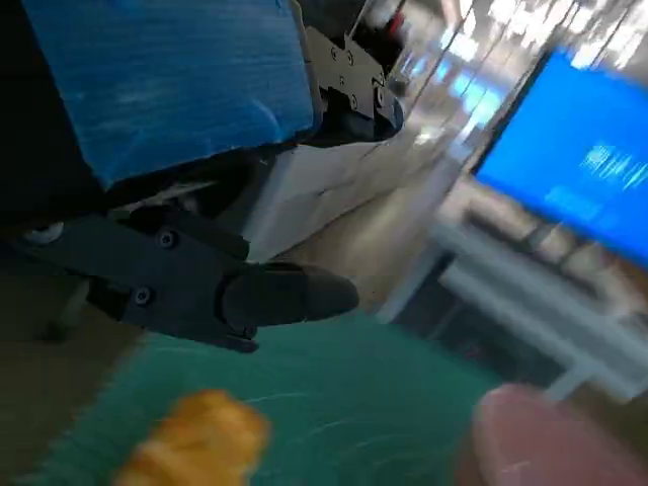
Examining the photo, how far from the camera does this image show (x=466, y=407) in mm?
476

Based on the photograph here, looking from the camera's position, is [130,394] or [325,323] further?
[325,323]

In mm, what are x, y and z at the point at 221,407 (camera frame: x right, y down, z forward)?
(-67, 107, 260)

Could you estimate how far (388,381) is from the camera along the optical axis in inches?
17.38

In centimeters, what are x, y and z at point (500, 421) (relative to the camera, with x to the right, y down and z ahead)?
(14.5, 14.4, 32.1)

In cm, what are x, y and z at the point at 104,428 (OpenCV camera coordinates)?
(-13.6, 11.4, 24.5)

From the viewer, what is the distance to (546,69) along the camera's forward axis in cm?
81.5

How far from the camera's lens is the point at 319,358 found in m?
0.412

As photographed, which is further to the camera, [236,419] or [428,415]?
[428,415]

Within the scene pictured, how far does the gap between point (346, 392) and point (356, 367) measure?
0.047 meters

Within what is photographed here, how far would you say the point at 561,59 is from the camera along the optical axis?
803 mm

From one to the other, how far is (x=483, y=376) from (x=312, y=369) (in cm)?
30.4

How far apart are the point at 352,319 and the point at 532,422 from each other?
23.2cm

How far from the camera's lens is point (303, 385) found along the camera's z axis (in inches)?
14.45

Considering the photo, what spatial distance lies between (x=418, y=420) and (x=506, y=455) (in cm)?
9.5

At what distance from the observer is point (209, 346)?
1.137ft

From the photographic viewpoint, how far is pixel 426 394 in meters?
0.457

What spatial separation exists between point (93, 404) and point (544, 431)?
0.352 m

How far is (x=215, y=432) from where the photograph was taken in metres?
0.244

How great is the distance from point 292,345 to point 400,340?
18.4 cm
